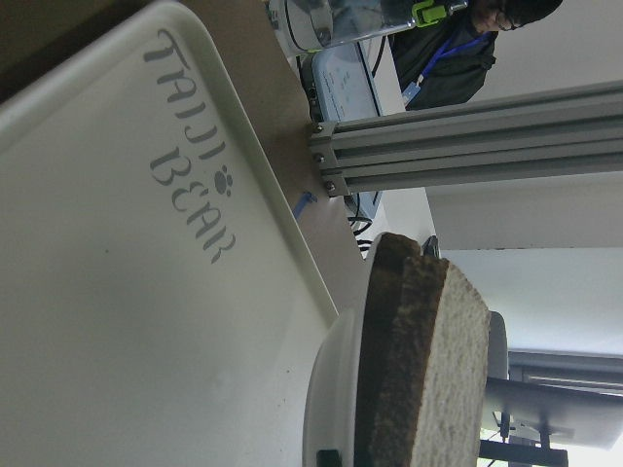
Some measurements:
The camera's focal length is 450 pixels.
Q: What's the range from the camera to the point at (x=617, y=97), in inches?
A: 12.2in.
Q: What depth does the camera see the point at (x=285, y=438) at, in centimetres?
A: 31.3cm.
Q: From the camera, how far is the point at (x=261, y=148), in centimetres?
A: 29.8cm.
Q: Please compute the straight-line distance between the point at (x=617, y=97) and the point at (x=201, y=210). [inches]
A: 11.4in.
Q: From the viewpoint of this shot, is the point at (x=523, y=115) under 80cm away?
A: Yes.
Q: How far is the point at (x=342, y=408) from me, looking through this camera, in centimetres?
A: 15.0cm.
